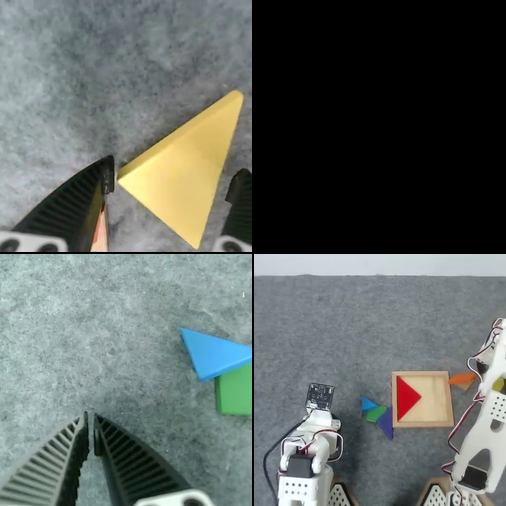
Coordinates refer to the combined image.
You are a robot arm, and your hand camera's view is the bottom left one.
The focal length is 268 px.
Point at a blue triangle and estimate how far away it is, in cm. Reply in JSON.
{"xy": [218, 353], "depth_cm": 13.6}
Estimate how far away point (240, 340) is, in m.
0.152
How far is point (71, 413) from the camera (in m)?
0.143
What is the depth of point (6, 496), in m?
0.080
